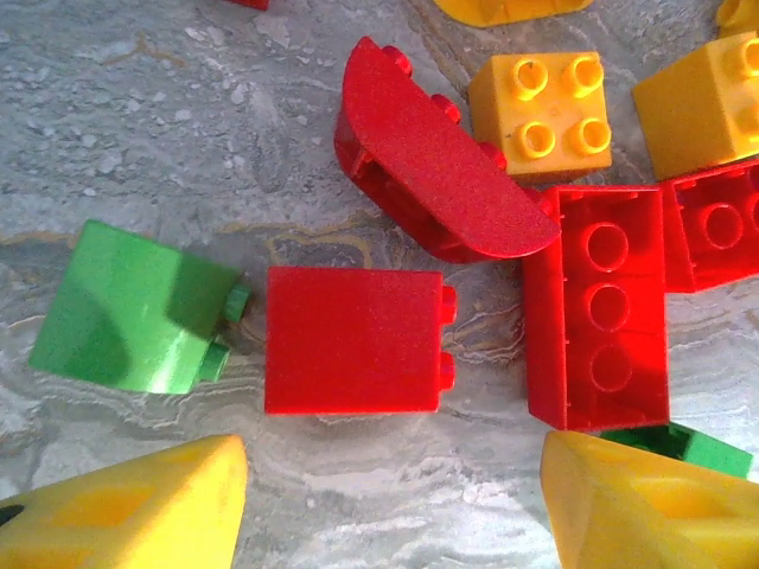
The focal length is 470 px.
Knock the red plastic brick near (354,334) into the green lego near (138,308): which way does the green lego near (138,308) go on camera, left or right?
left
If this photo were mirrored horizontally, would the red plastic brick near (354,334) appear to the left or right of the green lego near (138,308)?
left
